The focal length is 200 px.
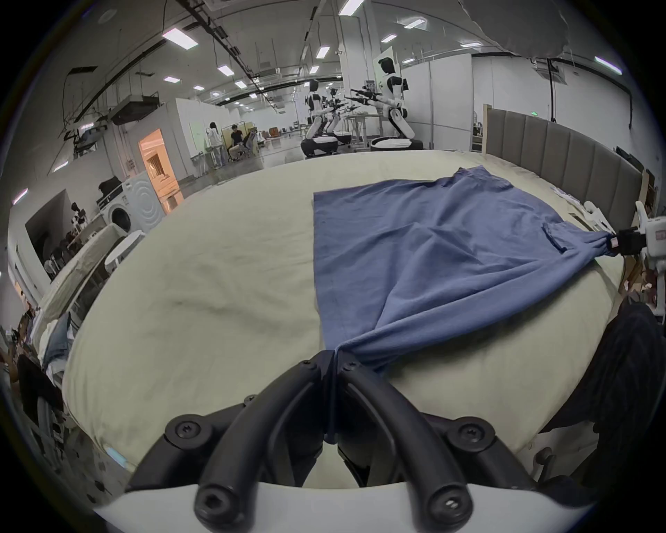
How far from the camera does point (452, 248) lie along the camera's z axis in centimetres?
22.1

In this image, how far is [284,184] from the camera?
0.610m

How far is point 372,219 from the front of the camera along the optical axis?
33.3 cm

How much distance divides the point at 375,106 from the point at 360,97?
0.809 feet

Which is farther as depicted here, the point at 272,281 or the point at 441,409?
the point at 272,281

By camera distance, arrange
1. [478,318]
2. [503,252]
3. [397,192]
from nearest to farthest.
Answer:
[478,318], [503,252], [397,192]

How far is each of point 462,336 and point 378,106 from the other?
3.087 meters

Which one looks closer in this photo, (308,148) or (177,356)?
(177,356)

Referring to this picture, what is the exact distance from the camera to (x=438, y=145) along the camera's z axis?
2723 mm

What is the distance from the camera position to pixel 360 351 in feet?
0.436

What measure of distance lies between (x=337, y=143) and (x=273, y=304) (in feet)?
13.303

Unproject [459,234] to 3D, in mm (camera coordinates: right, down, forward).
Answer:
(189, -50, 254)

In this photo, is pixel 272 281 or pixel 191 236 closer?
pixel 272 281

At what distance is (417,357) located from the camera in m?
0.139

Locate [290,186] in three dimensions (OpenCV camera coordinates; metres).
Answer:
(-0.136, -0.257, 0.580)

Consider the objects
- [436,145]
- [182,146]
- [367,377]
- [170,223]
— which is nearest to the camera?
[367,377]

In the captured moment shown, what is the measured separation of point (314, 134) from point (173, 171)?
5.412 metres

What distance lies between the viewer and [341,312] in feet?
0.646

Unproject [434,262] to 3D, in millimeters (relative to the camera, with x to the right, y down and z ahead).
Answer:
(117, -6, 208)

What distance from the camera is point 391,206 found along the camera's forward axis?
1.175 ft

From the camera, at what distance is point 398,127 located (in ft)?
7.234

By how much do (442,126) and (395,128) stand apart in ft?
3.324

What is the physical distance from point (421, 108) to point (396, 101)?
1.555 m
